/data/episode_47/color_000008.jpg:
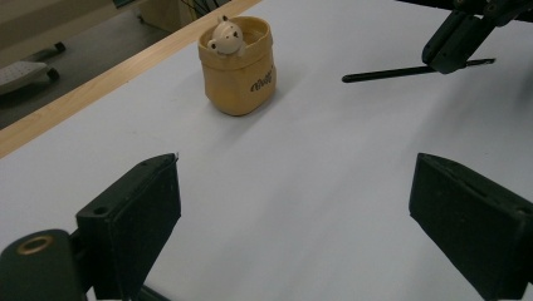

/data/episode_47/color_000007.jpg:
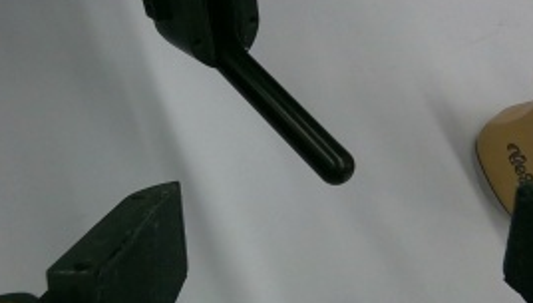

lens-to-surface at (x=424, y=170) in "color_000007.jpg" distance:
26 cm
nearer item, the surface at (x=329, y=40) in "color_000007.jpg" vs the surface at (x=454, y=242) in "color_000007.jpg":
the surface at (x=454, y=242) in "color_000007.jpg"
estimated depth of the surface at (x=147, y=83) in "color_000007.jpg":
25 cm
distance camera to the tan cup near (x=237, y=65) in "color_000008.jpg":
26 cm
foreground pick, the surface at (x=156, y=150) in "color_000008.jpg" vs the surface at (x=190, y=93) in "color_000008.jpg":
the surface at (x=156, y=150) in "color_000008.jpg"
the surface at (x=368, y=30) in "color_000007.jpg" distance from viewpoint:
30 cm
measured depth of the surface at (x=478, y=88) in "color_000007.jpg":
31 cm
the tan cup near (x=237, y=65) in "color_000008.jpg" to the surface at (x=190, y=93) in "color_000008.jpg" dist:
11 cm
